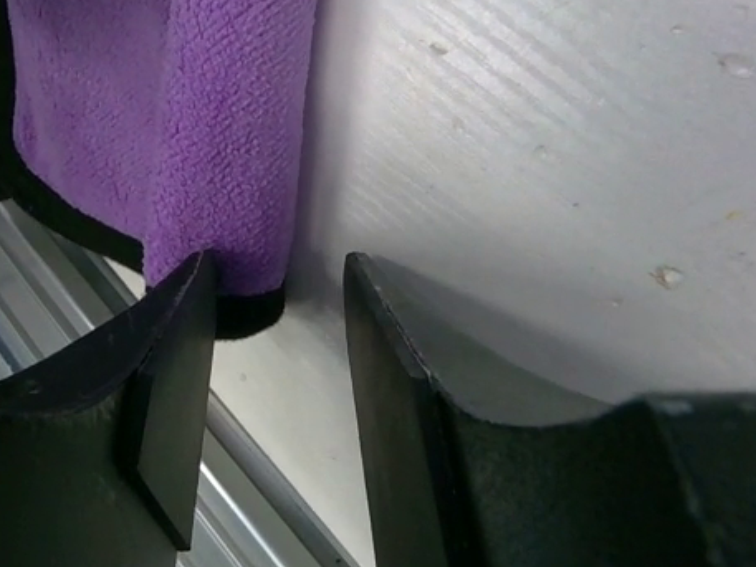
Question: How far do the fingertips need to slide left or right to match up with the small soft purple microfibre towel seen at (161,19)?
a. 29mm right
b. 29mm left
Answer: b

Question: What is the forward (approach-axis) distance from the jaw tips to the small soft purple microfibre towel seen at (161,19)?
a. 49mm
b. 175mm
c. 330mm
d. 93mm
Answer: a

